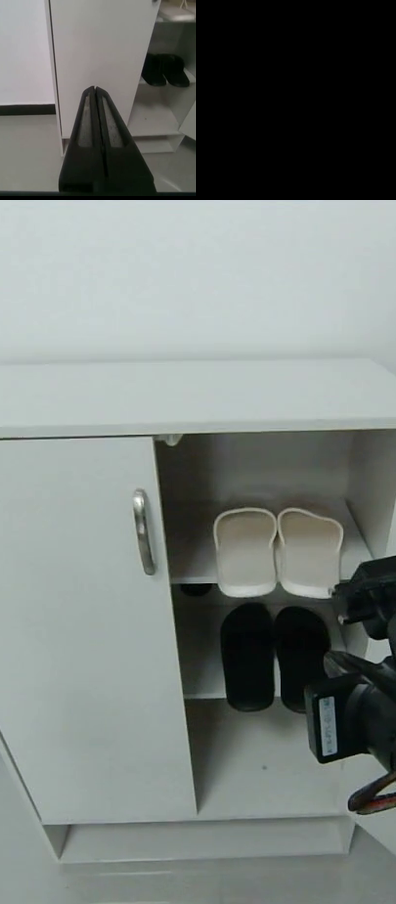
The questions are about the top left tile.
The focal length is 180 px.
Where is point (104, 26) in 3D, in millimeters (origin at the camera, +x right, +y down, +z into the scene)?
(13, -164, 416)

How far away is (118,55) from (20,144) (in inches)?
23.67

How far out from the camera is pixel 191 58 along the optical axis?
679mm

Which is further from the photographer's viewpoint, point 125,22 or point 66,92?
point 66,92

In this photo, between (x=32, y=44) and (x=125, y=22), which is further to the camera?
(x=32, y=44)

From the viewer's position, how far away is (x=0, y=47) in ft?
2.227

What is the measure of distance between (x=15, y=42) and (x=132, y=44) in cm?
47.1

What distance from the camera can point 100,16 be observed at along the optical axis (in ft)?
1.312

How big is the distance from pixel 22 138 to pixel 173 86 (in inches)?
27.92

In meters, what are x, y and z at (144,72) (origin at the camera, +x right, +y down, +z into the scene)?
(0.160, -0.090, 0.640)

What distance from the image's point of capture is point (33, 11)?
618mm

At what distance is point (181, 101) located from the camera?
2.430ft

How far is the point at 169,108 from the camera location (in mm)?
836

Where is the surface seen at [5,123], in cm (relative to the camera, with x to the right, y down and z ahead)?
(-46.6, 12.7, 85.6)

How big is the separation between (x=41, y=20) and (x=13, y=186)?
63.3 cm

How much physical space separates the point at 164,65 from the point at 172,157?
1.365 feet

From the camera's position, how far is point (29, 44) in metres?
0.688

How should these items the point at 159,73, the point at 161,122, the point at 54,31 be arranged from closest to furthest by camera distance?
the point at 54,31 < the point at 159,73 < the point at 161,122

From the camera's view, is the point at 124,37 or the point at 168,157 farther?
the point at 168,157

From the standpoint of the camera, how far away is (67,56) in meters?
0.443

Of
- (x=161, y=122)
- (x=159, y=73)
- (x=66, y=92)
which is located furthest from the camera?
(x=161, y=122)

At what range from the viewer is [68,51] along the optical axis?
17.07 inches

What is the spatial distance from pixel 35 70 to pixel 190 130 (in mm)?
667
